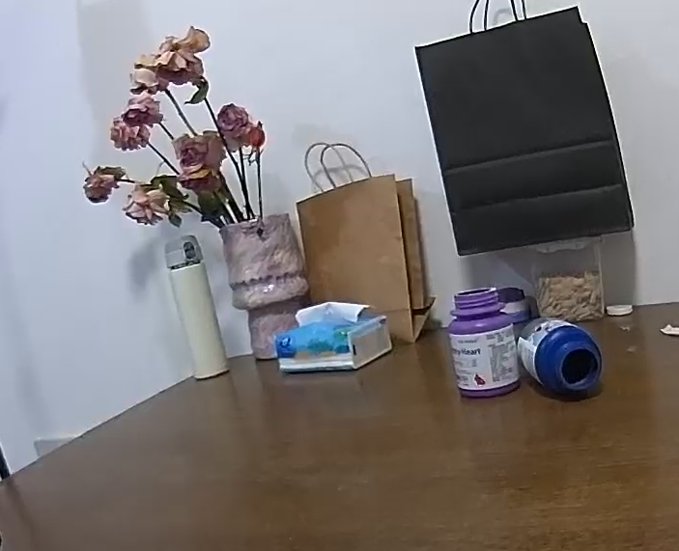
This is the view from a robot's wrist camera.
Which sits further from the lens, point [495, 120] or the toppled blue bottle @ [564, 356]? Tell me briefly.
point [495, 120]
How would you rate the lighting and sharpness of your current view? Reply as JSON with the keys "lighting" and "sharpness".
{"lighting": "adequate, indoor", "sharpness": "slightly soft"}
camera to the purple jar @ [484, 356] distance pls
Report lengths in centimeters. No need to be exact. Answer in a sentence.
I'd say 54 cm.
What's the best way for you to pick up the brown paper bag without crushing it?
Lift it gently by its handles.
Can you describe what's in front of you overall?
A brown wooden table stands against a pale wall, and the view is tilted. On it are a vase of faded pink flowers, a pale bottle, a brown paper bag, a pack of tissues, and some purple and blue containers. A black paper bag is at the back, above a clear container of light brown pieces.
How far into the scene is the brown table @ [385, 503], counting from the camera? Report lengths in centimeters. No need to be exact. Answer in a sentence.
The camera is 37 cm from the brown table @ [385, 503].
